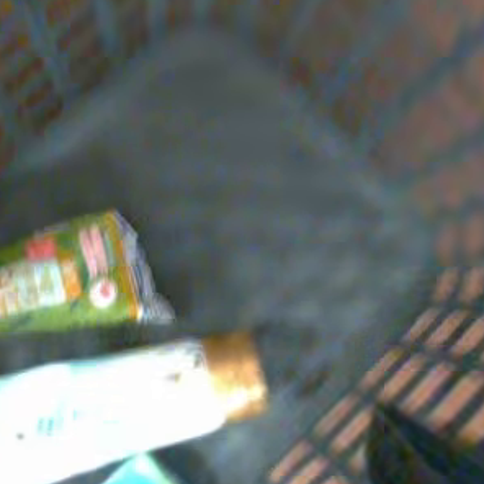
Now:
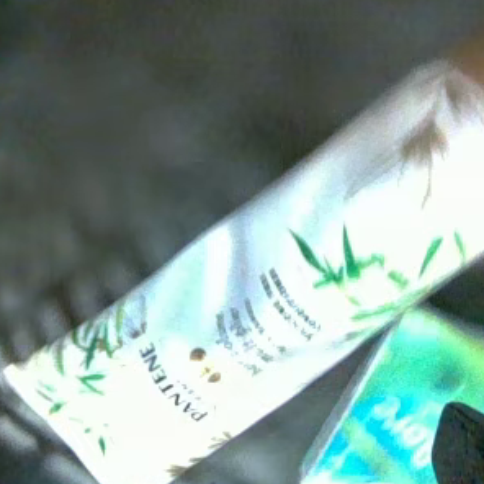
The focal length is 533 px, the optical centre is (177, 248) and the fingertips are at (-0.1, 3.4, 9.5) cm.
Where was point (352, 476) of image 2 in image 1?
out of view
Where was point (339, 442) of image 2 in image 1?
out of view
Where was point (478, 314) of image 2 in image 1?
[176, 468]
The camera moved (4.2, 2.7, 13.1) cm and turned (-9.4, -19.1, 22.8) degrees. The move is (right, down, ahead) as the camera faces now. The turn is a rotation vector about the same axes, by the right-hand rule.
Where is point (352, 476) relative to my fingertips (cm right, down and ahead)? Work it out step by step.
Match in image 1: out of view, so can't triangulate
Depth by eye ≈ 16.0 cm
Right of the camera = (x - centre x) · depth / focal length = (352 - 177) · 16.0 / 533 = 5.3 cm
Down from the camera = (y - centre y) · depth / focal length = (476 - 248) · 16.0 / 533 = 6.8 cm
Offset = (right, down, depth) - fingertips = (5.3, 6.8, 16.0) - (-0.1, 3.4, 9.5) = (5.4, 3.4, 6.5) cm
Would the fingertips close on that exact spot? no
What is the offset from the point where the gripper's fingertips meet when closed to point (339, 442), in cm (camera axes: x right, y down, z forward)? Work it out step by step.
Match in image 1: out of view, so can't triangulate
Depth by eye ≈ 16.0 cm
Right of the camera = (x - centre x) · depth / focal length = (339 - 177) · 16.0 / 533 = 4.9 cm
Down from the camera = (y - centre y) · depth / focal length = (442 - 248) · 16.0 / 533 = 5.8 cm
Offset = (right, down, depth) - fingertips = (4.9, 5.8, 16.0) - (-0.1, 3.4, 9.5) = (5.0, 2.4, 6.5) cm
Would the fingertips close on that exact spot? no
